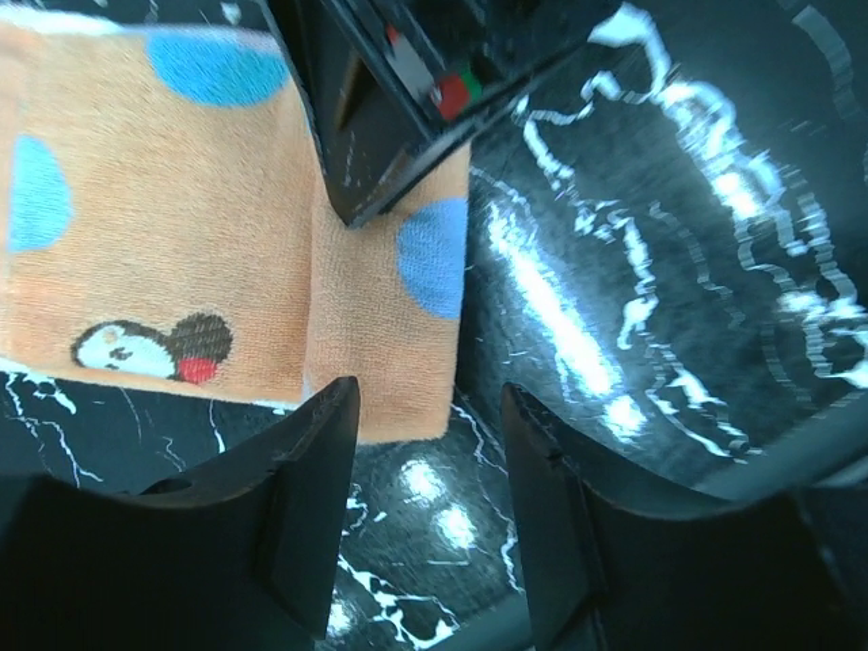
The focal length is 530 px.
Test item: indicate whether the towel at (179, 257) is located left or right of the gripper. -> Left
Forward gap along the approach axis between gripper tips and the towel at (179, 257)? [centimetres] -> Approx. 6.3 cm
